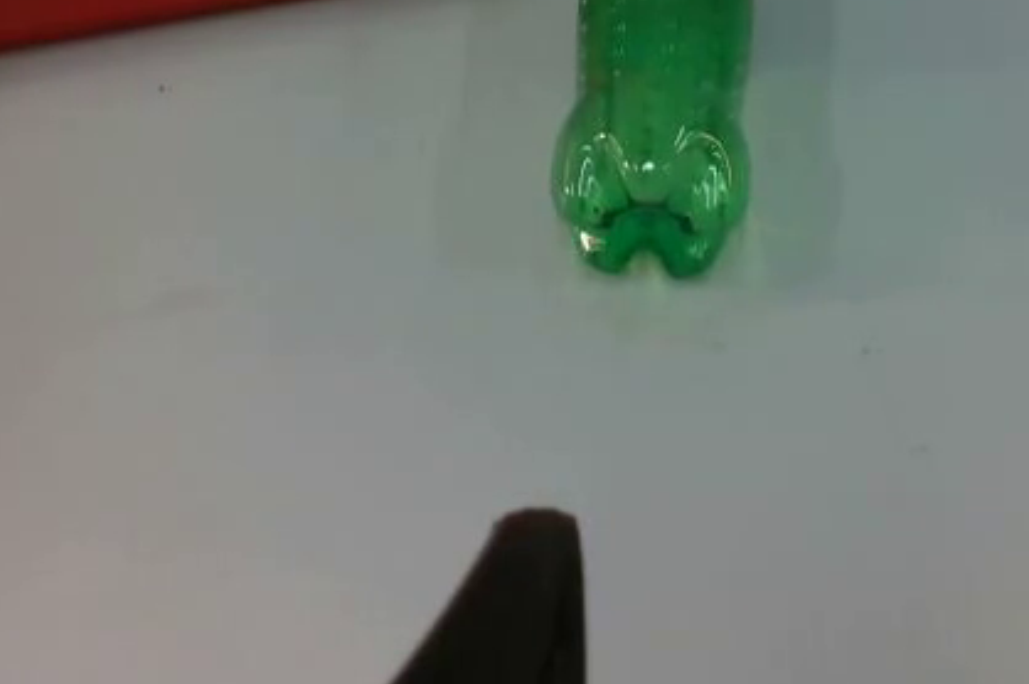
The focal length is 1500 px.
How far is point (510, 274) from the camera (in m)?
0.489
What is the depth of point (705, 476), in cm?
43.8
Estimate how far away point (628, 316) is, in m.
0.476
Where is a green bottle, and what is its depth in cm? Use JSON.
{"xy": [653, 151], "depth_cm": 45.4}
